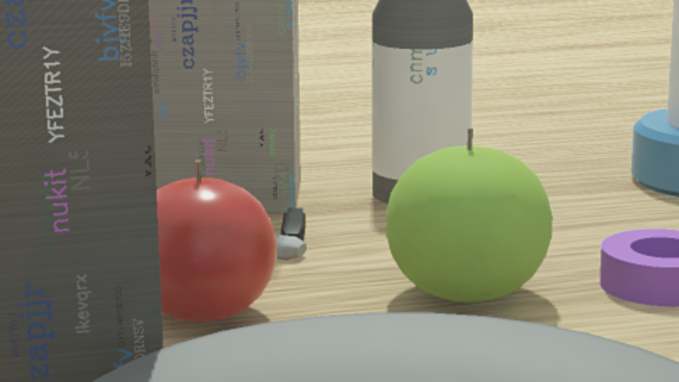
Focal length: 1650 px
Need to know the nearer one: the box at column 223, row 32 or the spot at column 475, row 272.
spot at column 475, row 272

Need to know the nearer one: the spot at column 678, row 95 or the spot at column 555, row 21.
spot at column 678, row 95

Need to know the nearer one: the spot at column 238, row 161 or the spot at column 27, row 300.
spot at column 27, row 300

Depth estimate for the spot at column 53, row 307, please. I need it in centimeters. Round it. Leave out the unit.
64

How far off is the box at column 223, row 32 from the spot at column 27, row 300 (centimeters)? Round it. Leave out the unit.
28

How far does the camera sit from the spot at column 261, row 358 (centimeters)? Round it. Leave out the unit.
66

